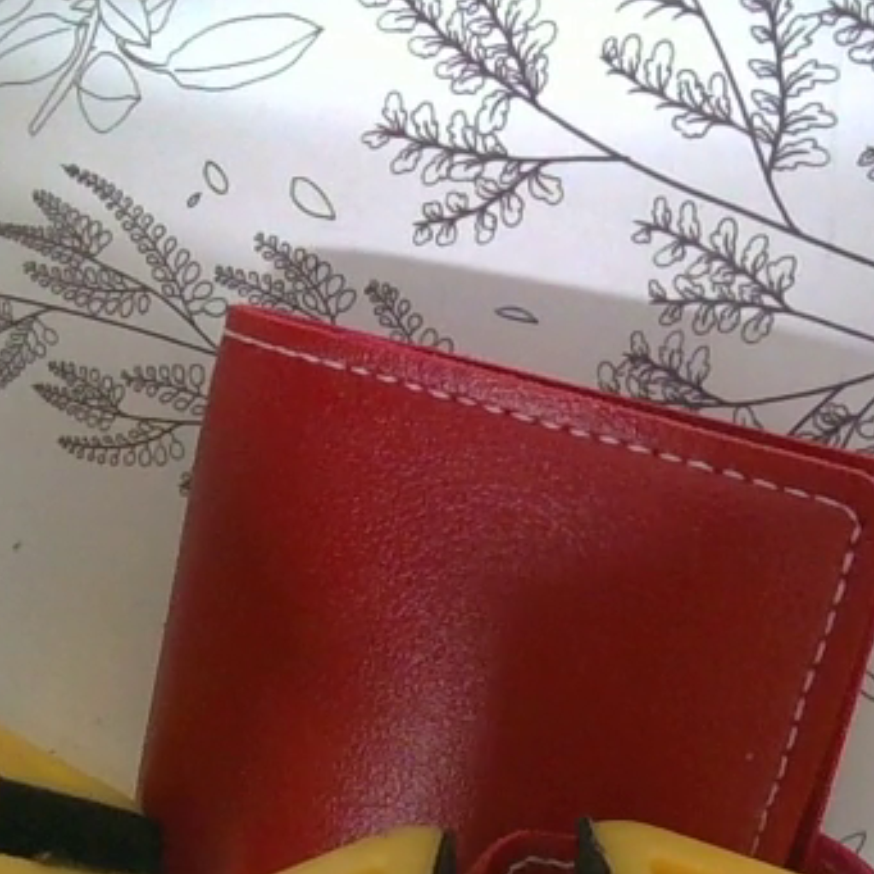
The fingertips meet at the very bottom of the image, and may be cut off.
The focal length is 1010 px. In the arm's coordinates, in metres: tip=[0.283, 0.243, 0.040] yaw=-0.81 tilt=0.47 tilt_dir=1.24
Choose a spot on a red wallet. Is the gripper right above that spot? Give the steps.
Red wallet: at (501, 606)
Spot straight below the gripper: (521, 863)
Offset right in the image ≈ -0.002 m
Offset up in the image ≈ 0.024 m
Image right, in the arm's axes = (cos(yaw), sin(yaw)) = (cos(-0.81), sin(-0.81)) = (0.689, -0.724)
Image up, in the arm's axes = (-sin(yaw), cos(yaw)) = (0.724, 0.689)
Move = offset right · image right + offset up · image up = -0.002 · (0.689, -0.724) + 0.024 · (0.724, 0.689) = (0.016, 0.018) m
Goal = tip + move = (0.283, 0.243) + (0.016, 0.018) = (0.299, 0.261) m
Distance to move = √(0.016² + 0.018²) = 0.024 m
Lined up (within 0.02 m)? 0.024 ≥ 0.02, so no
